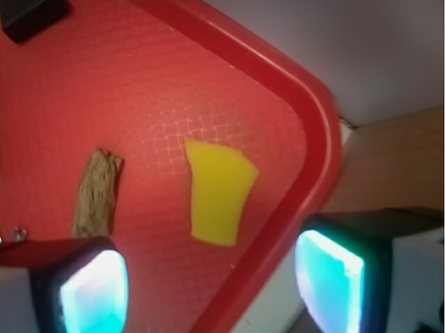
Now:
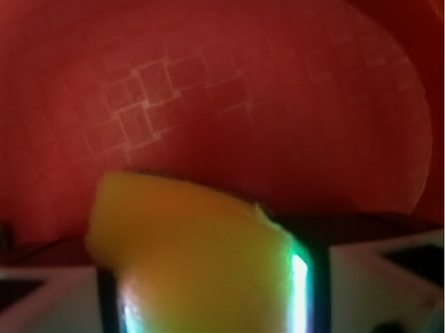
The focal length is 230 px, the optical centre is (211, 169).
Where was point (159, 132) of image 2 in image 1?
[189, 131]
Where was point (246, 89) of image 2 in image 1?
[225, 119]
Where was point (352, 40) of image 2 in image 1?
[268, 105]
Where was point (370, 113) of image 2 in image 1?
[274, 134]
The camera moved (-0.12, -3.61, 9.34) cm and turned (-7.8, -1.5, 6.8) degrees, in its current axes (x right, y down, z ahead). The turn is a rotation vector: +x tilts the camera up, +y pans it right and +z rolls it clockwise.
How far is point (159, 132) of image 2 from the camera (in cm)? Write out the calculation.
Same point in image 1: (189, 131)
Lens distortion: small
Without the rotation = (189, 131) rotated by (7.8, 1.5, -6.8) degrees = (188, 101)
Shift in y = 101 - 132 = -31 px
Pixels from centre = 101 - 169 = -68 px
Depth = (focal length × move down - pixels from centre × move ahead) / shift = (230 × (-3.61) - (-68) × 9.34) / (-31) = (-830.3 - (-635.12)) / (-31) = -195.18 / (-31) = 6.3 cm
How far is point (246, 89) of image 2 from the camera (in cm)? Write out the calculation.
Same point in image 1: (225, 119)
Lens distortion: small
Without the rotation = (225, 119) rotated by (7.8, 1.5, -6.8) degrees = (224, 83)
Shift in x = 224 - 246 = -22 px
Pixels from centre = 224 - 211 = 13 px
Depth = (focal length × move right - pixels from centre × move ahead) / shift = (230 × (-0.12) - 13 × 9.34) / (-22) = (-27.6 - 121.42) / (-22) = -149.02 / (-22) = 6.8 cm
